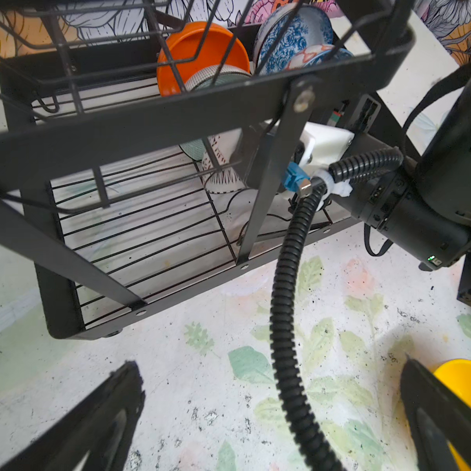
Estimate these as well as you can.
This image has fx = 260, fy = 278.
1. In the gripper frame, how far must I translate up or down so I'm aligned with the orange bowl seen at (183, 41)? Roughly is fine.
up 0.13 m
2. What is the remaining forward travel for the fingers to reach the yellow bowl seen at (466, 376)? Roughly is fine.
0.12 m
3. 0.4 m forward along the gripper axis — would that still leave it short of the dish rack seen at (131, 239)? (yes/no)
no
4. gripper has to go left to reach the yellow bowl seen at (466, 376)? (yes/no)
no
5. Tell me how much farther the gripper must advance to line up with the orange bowl seen at (183, 41). Roughly is fine.
0.27 m
6. Horizontal alignment with the orange bowl seen at (183, 41) requires moving which way, left or right?
left
